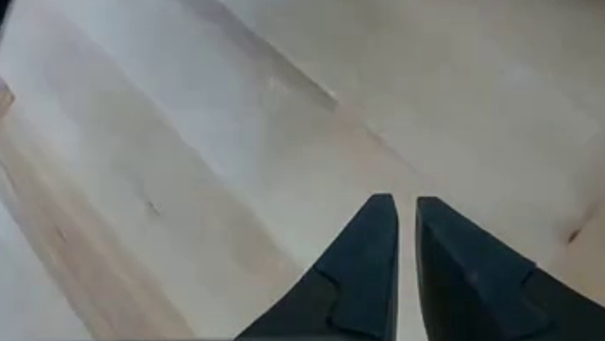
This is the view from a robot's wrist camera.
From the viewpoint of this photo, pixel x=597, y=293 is 138 mm away.
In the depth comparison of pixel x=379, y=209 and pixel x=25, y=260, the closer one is pixel x=379, y=209.
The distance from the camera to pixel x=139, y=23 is 228 mm.
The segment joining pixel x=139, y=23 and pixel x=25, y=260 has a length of 106 mm.
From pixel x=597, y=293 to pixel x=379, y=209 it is 77 mm.
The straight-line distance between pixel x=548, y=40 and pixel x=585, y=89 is 17 mm.
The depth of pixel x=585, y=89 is 143 mm.
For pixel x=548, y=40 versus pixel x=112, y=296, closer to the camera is pixel x=548, y=40.
